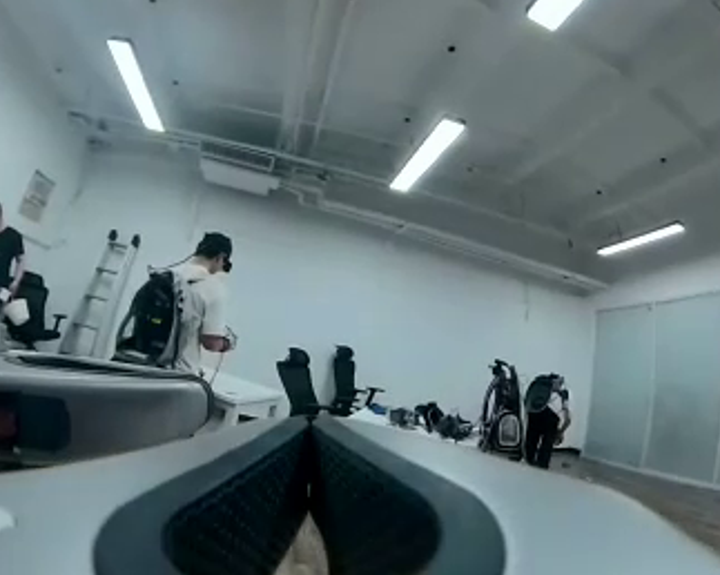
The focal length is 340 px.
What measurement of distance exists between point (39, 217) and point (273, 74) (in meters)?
3.041

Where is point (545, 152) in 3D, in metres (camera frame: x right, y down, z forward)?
(1.984, -1.370, 3.204)

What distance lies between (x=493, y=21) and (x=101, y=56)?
3.415m

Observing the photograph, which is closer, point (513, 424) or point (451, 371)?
point (513, 424)

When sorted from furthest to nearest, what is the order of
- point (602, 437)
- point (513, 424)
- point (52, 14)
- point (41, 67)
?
point (602, 437) > point (41, 67) > point (52, 14) > point (513, 424)

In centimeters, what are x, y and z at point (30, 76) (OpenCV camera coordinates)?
(-313.8, -199.1, 193.0)

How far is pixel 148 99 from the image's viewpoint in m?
2.135

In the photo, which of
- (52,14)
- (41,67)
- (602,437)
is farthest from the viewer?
(602,437)

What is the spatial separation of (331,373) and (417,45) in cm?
320.5

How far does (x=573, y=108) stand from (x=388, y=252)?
7.933ft

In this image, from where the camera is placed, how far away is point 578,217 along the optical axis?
4025 millimetres

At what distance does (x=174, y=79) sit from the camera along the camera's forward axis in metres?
2.523

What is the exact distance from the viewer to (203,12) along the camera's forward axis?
1.844 m

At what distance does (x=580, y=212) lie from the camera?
156.72 inches

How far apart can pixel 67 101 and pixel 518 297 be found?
592.5 cm

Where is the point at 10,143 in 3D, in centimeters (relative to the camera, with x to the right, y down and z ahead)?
(-327.6, -130.2, 198.5)

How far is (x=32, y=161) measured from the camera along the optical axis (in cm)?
235.0

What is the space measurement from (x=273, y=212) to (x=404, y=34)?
2.338 m

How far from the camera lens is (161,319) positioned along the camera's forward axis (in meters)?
1.287

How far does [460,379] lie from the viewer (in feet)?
12.760

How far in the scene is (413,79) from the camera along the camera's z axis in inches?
101.29

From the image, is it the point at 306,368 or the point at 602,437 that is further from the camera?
the point at 602,437

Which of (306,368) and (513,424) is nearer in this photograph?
(513,424)
